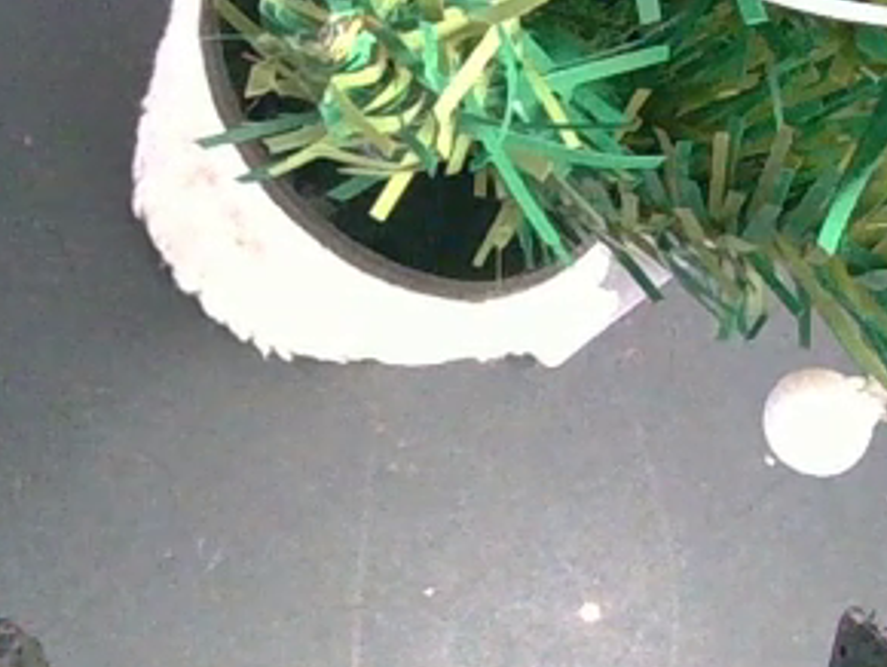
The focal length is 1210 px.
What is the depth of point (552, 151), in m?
0.11
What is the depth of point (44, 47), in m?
0.28
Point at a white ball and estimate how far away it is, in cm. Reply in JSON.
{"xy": [821, 417], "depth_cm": 17.2}
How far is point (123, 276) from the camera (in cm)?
26.8
